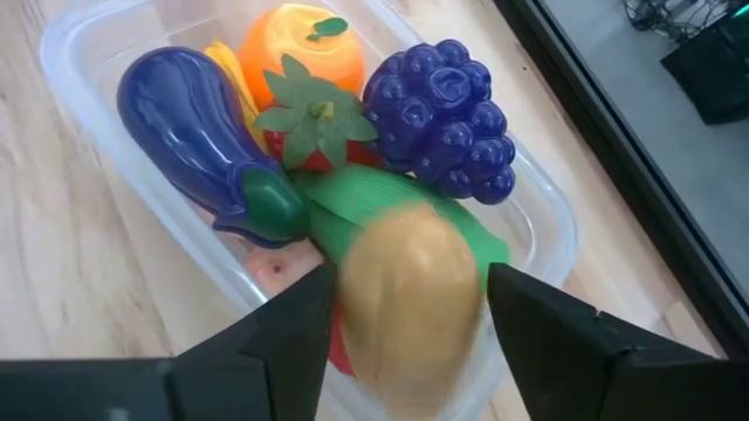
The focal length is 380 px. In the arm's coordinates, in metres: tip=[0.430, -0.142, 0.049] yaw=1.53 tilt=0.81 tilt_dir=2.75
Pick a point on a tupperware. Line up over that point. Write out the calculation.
Tupperware: at (102, 30)
Going straight down, the gripper lands at: (411, 277)
Error right in the image: about -0.120 m
Error up in the image: about 0.116 m
Image right, in the arm's axes = (cos(yaw), sin(yaw)) = (cos(1.53), sin(1.53)) = (0.041, 0.999)
Image up, in the arm's axes = (-sin(yaw), cos(yaw)) = (-0.999, 0.041)
Move = error right * image right + error up * image up = -0.120 * (0.041, 0.999) + 0.116 * (-0.999, 0.041) = (-0.121, -0.115) m
Target = tip + move = (0.430, -0.142) + (-0.121, -0.115) = (0.309, -0.257) m
Distance to move = sqrt((-0.121)^2 + (-0.115)^2) = 0.167 m
Lined up before moving (within 0.02 m)? 0.167 >= 0.02, so no
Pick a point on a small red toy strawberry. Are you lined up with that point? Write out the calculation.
Small red toy strawberry: at (318, 129)
Going straight down, the gripper lands at: (411, 277)
Error right in the image: about -0.028 m
Error up in the image: about 0.048 m
Image right, in the arm's axes = (cos(yaw), sin(yaw)) = (cos(1.53), sin(1.53)) = (0.041, 0.999)
Image up, in the arm's axes = (-sin(yaw), cos(yaw)) = (-0.999, 0.041)
Move = error right * image right + error up * image up = -0.028 * (0.041, 0.999) + 0.048 * (-0.999, 0.041) = (-0.049, -0.026) m
Target = tip + move = (0.430, -0.142) + (-0.049, -0.026) = (0.381, -0.168) m
Distance to move = sqrt((-0.049)^2 + (-0.026)^2) = 0.055 m
Lined up (within 0.02 m)? 0.055 >= 0.02, so no
